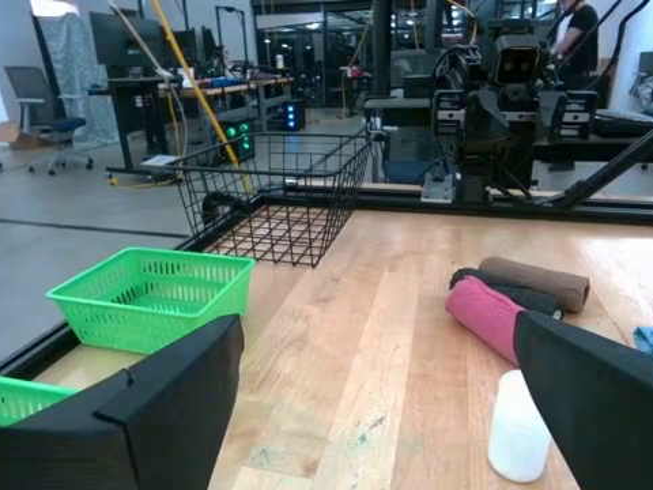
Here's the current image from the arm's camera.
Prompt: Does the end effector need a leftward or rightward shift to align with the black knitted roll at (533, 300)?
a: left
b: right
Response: b: right

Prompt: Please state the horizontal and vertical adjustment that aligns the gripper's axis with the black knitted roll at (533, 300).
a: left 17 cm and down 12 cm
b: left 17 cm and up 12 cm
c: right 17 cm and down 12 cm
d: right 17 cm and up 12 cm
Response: c: right 17 cm and down 12 cm

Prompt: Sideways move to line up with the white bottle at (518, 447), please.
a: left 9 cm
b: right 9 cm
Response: b: right 9 cm

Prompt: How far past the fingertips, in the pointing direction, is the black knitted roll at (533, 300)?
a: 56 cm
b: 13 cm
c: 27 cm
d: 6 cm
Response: c: 27 cm

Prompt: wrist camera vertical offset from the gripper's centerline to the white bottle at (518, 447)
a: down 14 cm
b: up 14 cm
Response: a: down 14 cm

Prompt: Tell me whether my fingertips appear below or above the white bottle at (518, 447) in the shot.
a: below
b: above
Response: b: above

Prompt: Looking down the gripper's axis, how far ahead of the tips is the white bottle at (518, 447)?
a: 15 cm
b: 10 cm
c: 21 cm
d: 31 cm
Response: b: 10 cm

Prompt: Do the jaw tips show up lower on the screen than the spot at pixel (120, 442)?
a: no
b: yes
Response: a: no

